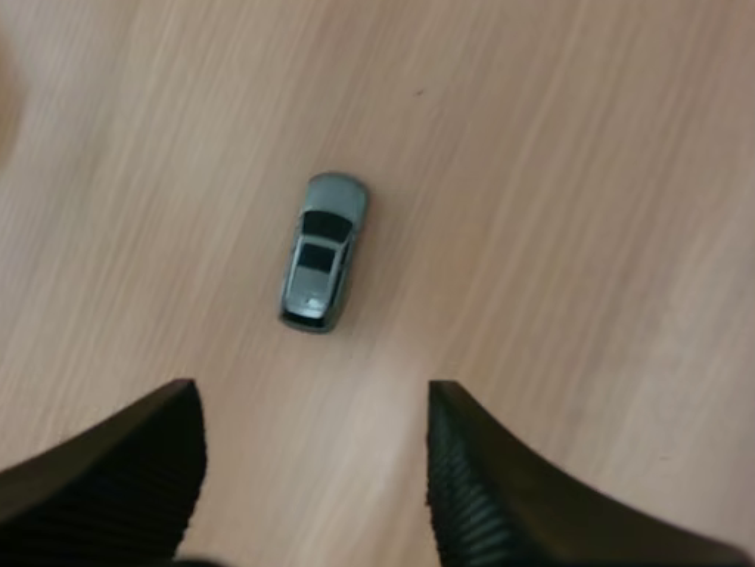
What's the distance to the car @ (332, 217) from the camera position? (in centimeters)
Estimated at 23.6 centimeters.
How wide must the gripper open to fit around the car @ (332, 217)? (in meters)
I'd estimate 0.025 meters.
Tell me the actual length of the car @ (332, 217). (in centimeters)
About 6.7 centimeters.
